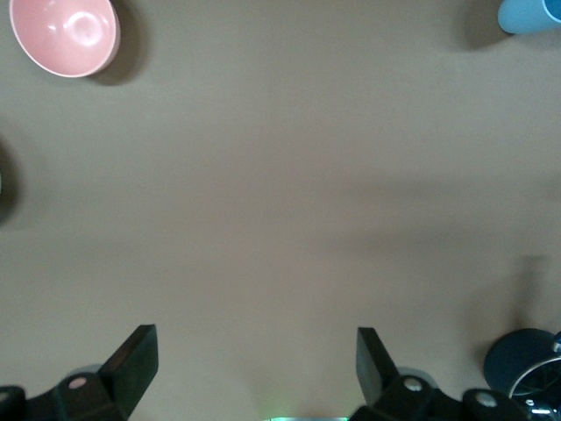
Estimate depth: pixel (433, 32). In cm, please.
49.9
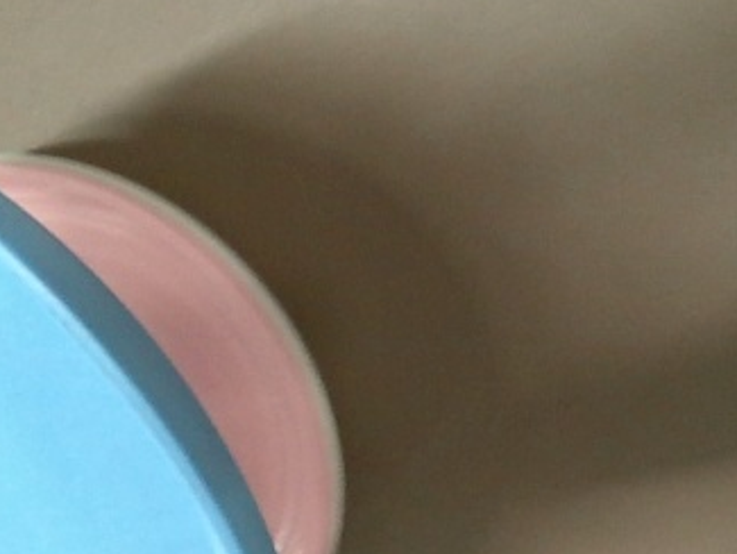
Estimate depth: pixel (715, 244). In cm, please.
24.3
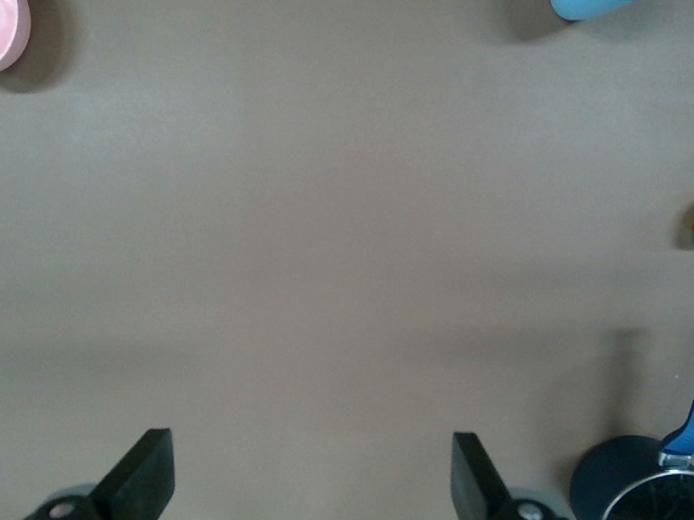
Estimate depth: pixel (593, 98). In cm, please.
53.4
